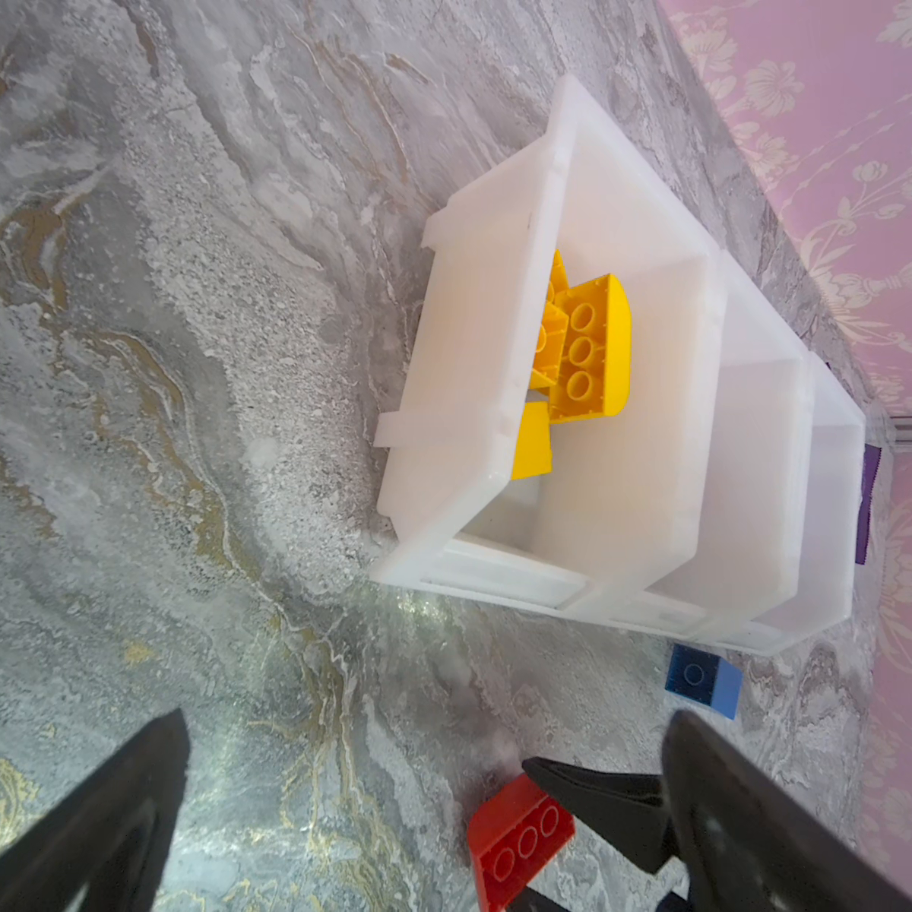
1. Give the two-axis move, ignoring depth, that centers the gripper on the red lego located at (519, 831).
It needs 4.7 cm to the right and 17.7 cm down.
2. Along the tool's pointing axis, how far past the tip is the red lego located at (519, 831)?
8.1 cm in the pointing direction.
